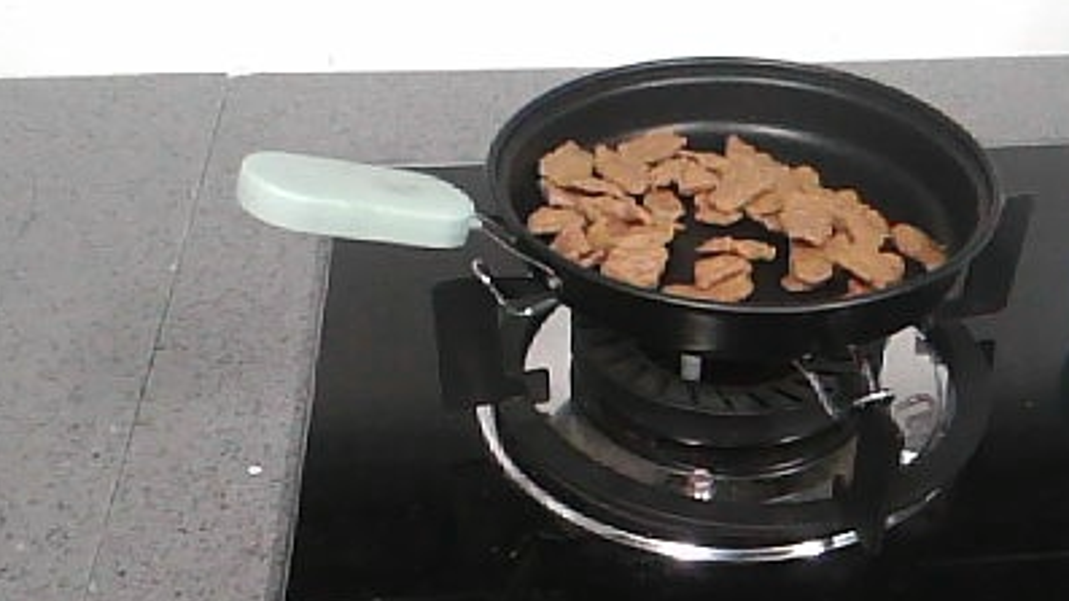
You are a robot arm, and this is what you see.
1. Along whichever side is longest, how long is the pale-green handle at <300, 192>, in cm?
6.3 cm.
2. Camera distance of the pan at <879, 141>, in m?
0.464 m from the camera.
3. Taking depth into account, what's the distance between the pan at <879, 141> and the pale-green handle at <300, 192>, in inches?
I get 8.3 in.
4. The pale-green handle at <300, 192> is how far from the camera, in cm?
Somewhere near 34.4 cm.
